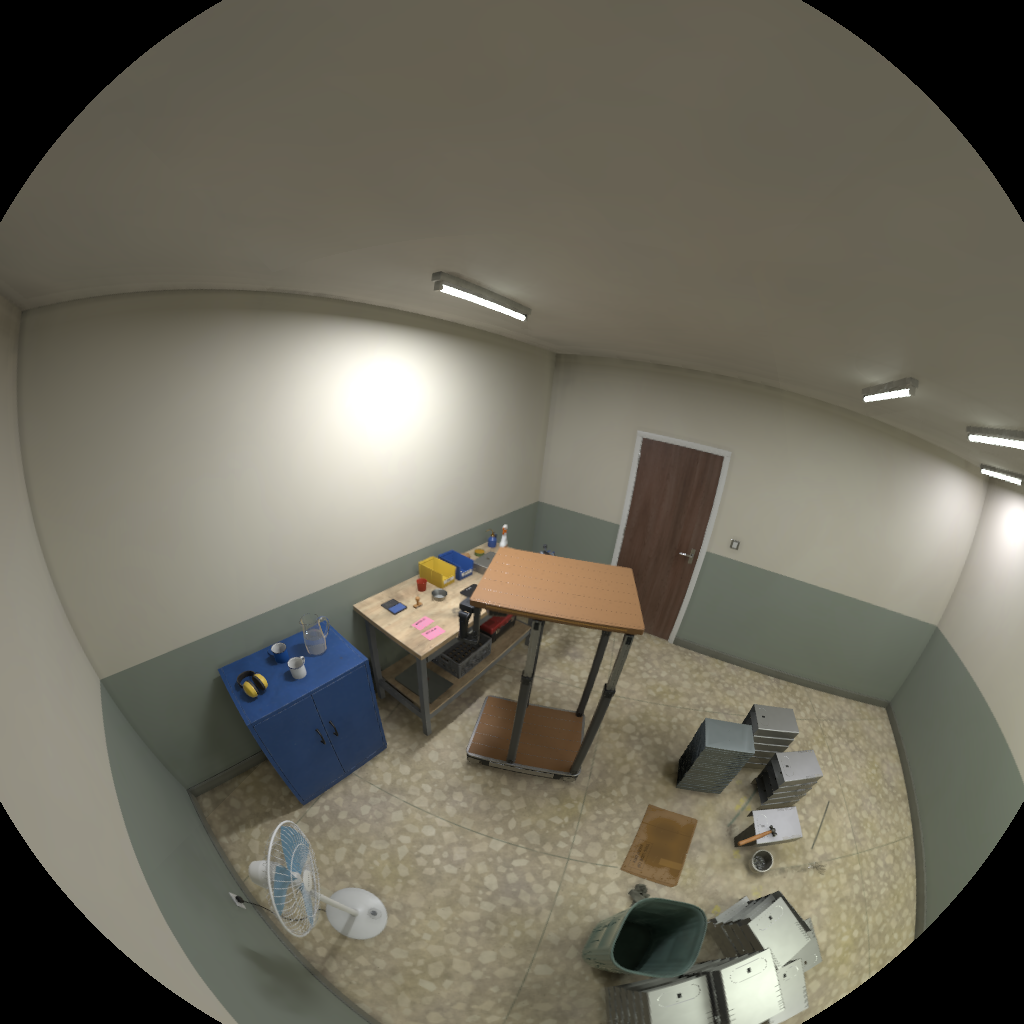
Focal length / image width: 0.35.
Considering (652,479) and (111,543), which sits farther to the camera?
(652,479)

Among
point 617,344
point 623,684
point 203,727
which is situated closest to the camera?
point 203,727

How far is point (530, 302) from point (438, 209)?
95.5 centimetres

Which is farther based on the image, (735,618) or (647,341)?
(735,618)

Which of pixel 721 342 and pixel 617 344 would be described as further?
pixel 617 344

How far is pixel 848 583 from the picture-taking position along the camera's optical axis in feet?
7.131

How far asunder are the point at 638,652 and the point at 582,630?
634mm

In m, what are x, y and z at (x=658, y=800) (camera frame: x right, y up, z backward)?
(0.972, -1.913, -1.659)

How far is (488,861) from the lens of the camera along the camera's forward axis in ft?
4.186

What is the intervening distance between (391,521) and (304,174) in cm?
199.4

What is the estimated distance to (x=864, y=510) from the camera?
2.002 metres

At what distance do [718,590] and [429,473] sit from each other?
2.816 meters

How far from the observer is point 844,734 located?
5.863ft

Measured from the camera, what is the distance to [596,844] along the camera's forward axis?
139.1cm

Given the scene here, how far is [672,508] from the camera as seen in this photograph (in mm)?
3084

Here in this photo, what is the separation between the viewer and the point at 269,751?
45.47 inches

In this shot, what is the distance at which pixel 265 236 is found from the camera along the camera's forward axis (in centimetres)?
60.1

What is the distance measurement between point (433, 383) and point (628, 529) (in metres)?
2.294

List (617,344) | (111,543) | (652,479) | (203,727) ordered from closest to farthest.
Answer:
(111,543) → (203,727) → (617,344) → (652,479)

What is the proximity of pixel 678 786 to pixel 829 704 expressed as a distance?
2159 millimetres

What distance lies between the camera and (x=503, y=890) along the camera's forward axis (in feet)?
3.614

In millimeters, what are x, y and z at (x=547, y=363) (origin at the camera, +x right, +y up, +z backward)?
(350, 1463, -3273)

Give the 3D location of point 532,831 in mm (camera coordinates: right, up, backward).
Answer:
(121, -1883, -1488)
